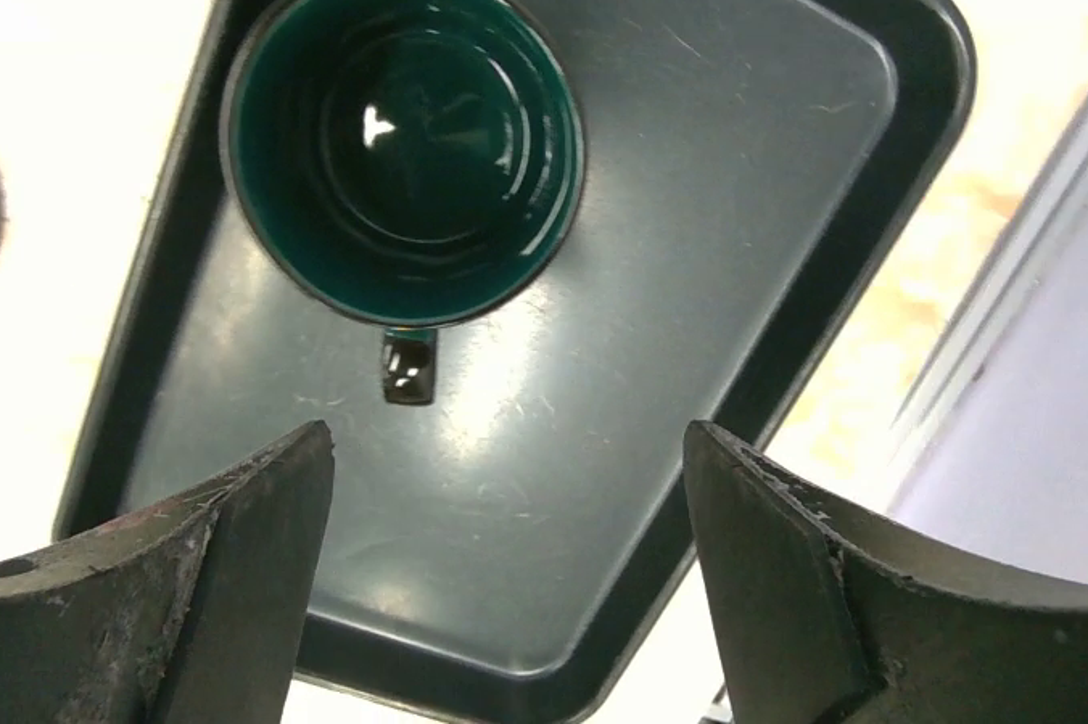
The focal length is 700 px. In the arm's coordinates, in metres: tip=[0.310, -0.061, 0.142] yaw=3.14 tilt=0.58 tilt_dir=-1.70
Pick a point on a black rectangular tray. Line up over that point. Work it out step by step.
Black rectangular tray: pixel (770, 65)
Where the gripper would land: (486, 300)
Error right in the image ≈ 0.104 m
Error up in the image ≈ 0.087 m
Image right, in the arm's axes = (cos(yaw), sin(yaw)) = (cos(3.14), sin(3.14)) = (-1.000, 0.002)
Image up, in the arm's axes = (-sin(yaw), cos(yaw)) = (-0.002, -1.000)
Move = error right × image right + error up × image up = 0.104 × (-1.000, 0.002) + 0.087 × (-0.002, -1.000) = (-0.104, -0.087) m
Goal = tip + move = (0.310, -0.061) + (-0.104, -0.087) = (0.206, -0.148) m
Length of the move = √((-0.104)² + (-0.087)²) = 0.136 m
Lined up to begin with (within 0.02 m)? 0.136 ≥ 0.02, so no
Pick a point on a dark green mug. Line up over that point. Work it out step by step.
Dark green mug: pixel (404, 129)
Where the gripper would land: (486, 300)
Error right in the image ≈ -0.028 m
Error up in the image ≈ 0.064 m
Image right, in the arm's axes = (cos(yaw), sin(yaw)) = (cos(3.14), sin(3.14)) = (-1.000, 0.002)
Image up, in the arm's axes = (-sin(yaw), cos(yaw)) = (-0.002, -1.000)
Move = error right × image right + error up × image up = -0.028 × (-1.000, 0.002) + 0.064 × (-0.002, -1.000) = (0.028, -0.064) m
Goal = tip + move = (0.310, -0.061) + (0.028, -0.064) = (0.338, -0.125) m
Length of the move = √(0.028² + (-0.064)²) = 0.070 m
Lined up to begin with (within 0.02 m)? 0.070 ≥ 0.02, so no
